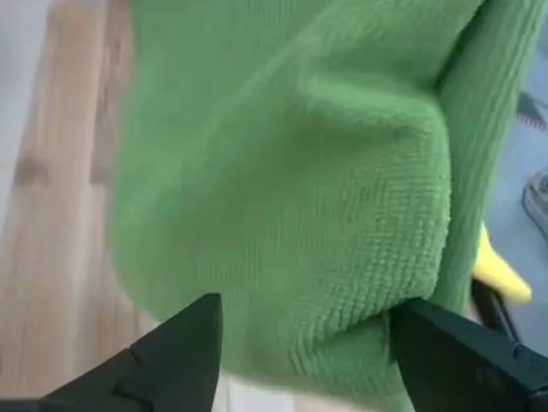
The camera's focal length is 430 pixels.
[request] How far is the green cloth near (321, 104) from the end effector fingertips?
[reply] 49 millimeters
